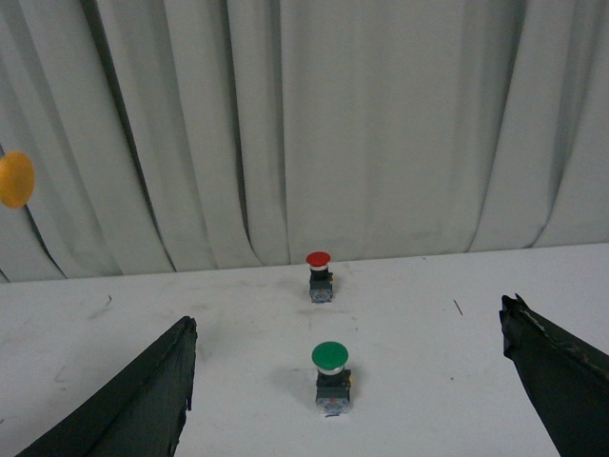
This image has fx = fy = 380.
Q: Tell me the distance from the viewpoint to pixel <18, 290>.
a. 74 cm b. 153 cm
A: a
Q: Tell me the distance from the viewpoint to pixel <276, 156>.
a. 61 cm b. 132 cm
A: a
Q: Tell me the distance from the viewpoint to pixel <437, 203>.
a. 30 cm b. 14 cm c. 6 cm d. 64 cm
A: d
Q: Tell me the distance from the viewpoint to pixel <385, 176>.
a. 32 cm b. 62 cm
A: b
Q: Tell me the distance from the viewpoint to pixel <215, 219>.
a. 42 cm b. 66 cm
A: b
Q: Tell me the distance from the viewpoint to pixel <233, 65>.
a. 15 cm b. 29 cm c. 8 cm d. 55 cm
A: d
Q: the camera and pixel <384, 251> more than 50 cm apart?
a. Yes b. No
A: a
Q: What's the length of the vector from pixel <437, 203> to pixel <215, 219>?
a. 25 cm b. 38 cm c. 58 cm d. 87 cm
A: b
